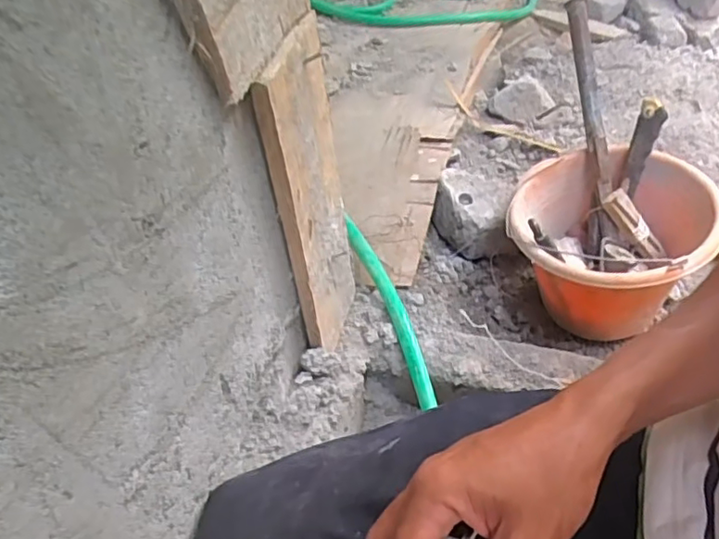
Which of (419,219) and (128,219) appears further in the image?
(419,219)

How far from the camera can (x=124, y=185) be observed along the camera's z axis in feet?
1.091

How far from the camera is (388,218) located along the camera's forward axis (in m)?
0.826

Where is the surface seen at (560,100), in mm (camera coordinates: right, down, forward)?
(359, -300, 1074)

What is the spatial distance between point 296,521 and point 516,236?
0.424 m

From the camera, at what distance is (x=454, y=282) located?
82.1 centimetres

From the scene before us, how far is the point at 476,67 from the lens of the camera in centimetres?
115.1

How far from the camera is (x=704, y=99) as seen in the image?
101.2cm

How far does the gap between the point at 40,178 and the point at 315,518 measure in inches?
10.58

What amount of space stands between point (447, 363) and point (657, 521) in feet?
1.191

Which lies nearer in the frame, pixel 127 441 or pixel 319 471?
pixel 127 441

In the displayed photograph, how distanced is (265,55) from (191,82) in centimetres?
7.5

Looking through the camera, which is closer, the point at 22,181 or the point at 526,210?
the point at 22,181

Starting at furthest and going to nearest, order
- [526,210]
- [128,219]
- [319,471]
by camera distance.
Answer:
[526,210] → [319,471] → [128,219]

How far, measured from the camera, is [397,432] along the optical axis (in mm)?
446

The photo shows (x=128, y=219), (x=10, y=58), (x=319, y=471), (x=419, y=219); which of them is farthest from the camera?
(x=419, y=219)

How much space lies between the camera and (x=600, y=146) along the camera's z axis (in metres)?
0.767

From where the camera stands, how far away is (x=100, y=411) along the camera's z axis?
341 millimetres

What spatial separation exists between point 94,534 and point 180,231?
18.6 centimetres

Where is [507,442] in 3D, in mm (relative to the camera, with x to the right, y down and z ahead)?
(72, 85, 285)

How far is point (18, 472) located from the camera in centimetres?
29.0

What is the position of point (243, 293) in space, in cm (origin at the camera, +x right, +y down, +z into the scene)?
(-9.2, 2.0, 49.0)

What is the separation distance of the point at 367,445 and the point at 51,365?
0.226 metres
